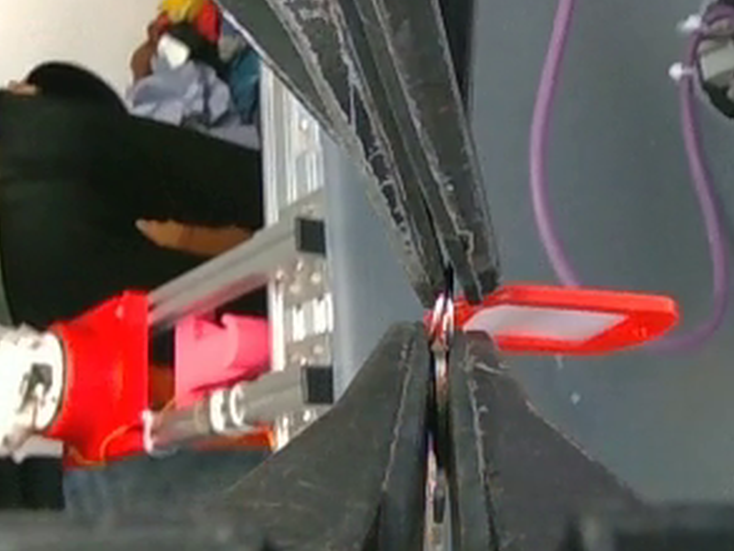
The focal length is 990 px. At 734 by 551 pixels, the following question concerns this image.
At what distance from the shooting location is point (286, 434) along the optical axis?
30.33 inches

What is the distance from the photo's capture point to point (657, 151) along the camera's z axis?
1.790ft

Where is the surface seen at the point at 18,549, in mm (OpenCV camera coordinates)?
(-11, 9, 34)

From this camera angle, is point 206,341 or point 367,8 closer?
point 367,8

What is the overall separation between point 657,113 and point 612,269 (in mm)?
93

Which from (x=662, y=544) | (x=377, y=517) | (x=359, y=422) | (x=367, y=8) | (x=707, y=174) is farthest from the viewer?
(x=707, y=174)

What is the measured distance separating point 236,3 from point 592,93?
454 mm

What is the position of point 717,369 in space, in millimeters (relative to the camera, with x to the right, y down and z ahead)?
(182, 49, 500)

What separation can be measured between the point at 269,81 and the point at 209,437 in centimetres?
31.4

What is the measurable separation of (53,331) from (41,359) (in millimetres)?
45

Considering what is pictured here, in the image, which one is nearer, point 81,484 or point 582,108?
point 582,108

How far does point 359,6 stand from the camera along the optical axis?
0.125m

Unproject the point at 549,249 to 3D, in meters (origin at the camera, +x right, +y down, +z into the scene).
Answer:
(0.113, -0.016, 0.603)

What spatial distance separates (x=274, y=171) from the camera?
870 mm

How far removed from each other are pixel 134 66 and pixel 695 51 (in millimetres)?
2188

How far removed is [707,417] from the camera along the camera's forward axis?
50.3cm

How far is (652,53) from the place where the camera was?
1.824 ft

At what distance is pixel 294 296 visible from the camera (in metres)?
0.814

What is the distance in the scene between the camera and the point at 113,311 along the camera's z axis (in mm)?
981

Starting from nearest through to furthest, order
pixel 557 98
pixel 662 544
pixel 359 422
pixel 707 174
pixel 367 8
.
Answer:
1. pixel 662 544
2. pixel 359 422
3. pixel 367 8
4. pixel 707 174
5. pixel 557 98

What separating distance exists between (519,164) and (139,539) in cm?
61.3

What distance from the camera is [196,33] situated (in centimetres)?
241.4

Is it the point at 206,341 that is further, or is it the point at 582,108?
the point at 206,341
